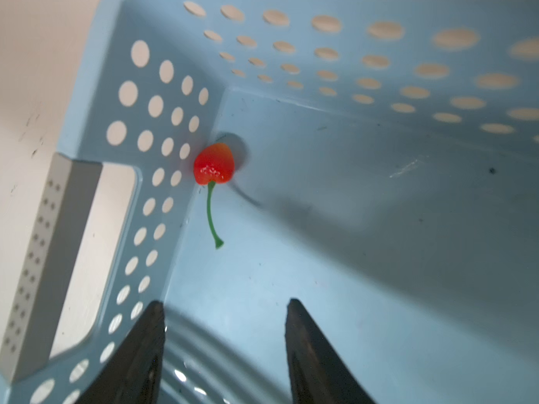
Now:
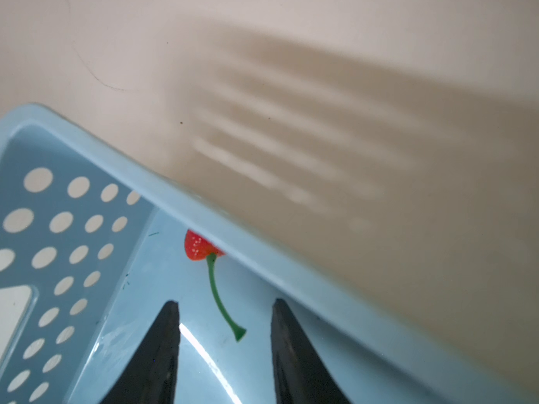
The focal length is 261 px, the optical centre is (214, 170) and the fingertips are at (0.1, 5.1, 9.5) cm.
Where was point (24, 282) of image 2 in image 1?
[132, 162]
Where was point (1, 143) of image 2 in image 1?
[115, 6]
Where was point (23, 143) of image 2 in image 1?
[130, 8]
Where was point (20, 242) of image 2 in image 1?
[130, 118]
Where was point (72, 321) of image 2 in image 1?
[164, 218]
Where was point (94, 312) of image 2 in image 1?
[179, 213]
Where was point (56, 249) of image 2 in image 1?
[153, 134]
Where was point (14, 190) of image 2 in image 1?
[125, 60]
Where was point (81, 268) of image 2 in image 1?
[169, 162]
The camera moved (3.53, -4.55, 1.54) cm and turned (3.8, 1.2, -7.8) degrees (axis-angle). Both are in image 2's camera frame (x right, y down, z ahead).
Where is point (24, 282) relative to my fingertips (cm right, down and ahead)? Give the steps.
Match in image 1: (132, 162)
Lens distortion: small
Without the rotation = (132, 162) rotated by (-3.8, -1.2, 7.8) degrees = (127, 168)
Parallax in y = 168 - 282 = -114 px
Pixels from centre = 168 - 170 = -2 px
Depth = (focal length × move down - pixels from centre × move ahead) / parallax = (261 × (-4.55) - (-2) × 1.54) / (-114) = (-1187.55 - (-3.08)) / (-114) = -1184.47 / (-114) = 10.4 cm
Right of the camera ≈ -7.6 cm
Down from the camera ≈ 4.2 cm
From the fingertips = (right, down, depth) - fingertips = (-7.6, 4.2, 10.4) - (0.1, 5.1, 9.5) = (-7.7, -0.9, 0.9) cm
Between the fingers? no
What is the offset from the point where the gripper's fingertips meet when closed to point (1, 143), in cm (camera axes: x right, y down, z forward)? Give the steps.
Match in image 1: (115, 6)
Lens distortion: small
Without the rotation = (115, 6) rotated by (-3.8, -1.2, 7.8) degrees = (134, 16)
Parallax in x = 134 - 1 = 133 px
Pixels from centre = 134 - 214 = -80 px
Depth = (focal length × move right - pixels from centre × move ahead) / parallax = (261 × 3.53 - (-80) × 1.54) / 133 = (921.33 - (-123.2)) / 133 = 1044.53 / 133 = 7.9 cm
Right of the camera = (x - centre x) × depth / focal length = (1 - 214) × 7.9 / 261 = -6.4 cm
Down from the camera = (y - centre y) × depth / focal length = (143 - 170) × 7.9 / 261 = -0.8 cm
From the fingertips = (right, down, depth) - fingertips = (-6.4, -0.8, 7.9) - (0.1, 5.1, 9.5) = (-6.5, -5.9, -1.6) cm
Between the fingers? no
